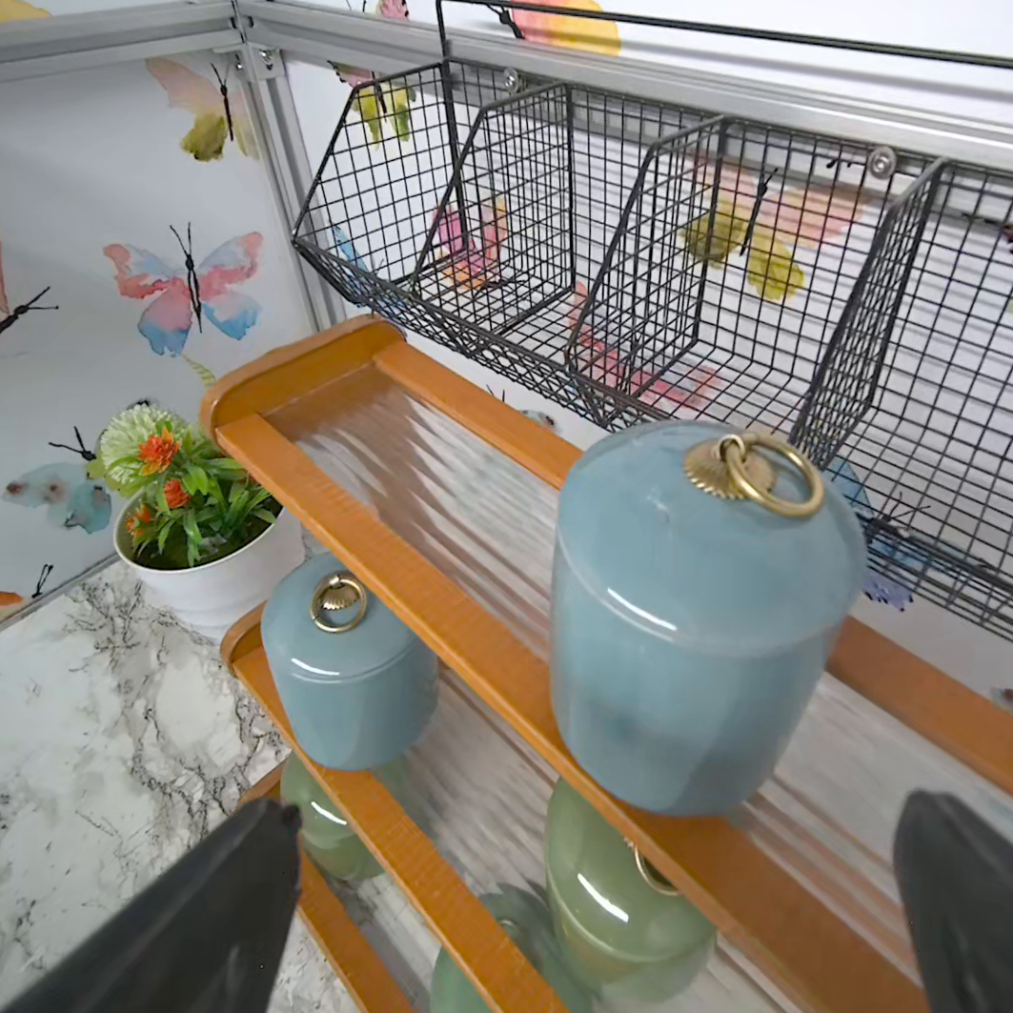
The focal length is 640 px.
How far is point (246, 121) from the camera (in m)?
0.621
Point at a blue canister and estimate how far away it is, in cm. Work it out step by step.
Location: (352, 665)
Endpoints: (268, 602), (410, 744)
Size in pixels = sqrt((410 - 268)^2 + (744 - 602)^2) = 201 px
Actual size: about 9.1 cm
Distance from the camera = focal length * actual size / size in pixels = 640 * 9.1 / 201 = 29.0 cm
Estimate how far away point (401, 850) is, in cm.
29.5
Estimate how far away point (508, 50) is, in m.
0.404
